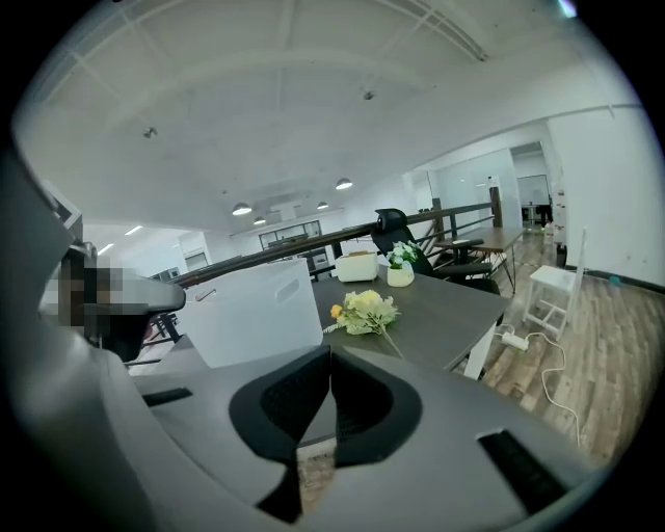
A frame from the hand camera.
the surface at 251,181 z-depth	386.5 centimeters
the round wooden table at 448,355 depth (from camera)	not visible
the surface at 246,308 depth estimate	20.8 centimeters
the flowers at 364,311 depth from viewpoint	40.5 centimeters
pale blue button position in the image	pale blue button not found
